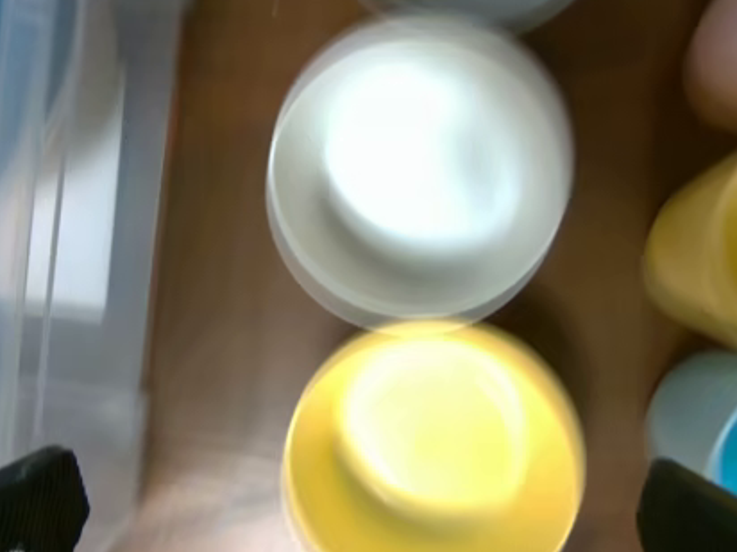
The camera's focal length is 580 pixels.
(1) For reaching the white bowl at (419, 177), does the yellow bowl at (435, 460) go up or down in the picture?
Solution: Up.
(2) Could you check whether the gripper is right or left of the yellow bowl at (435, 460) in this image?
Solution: Left.
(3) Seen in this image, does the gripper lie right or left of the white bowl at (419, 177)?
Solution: Left.
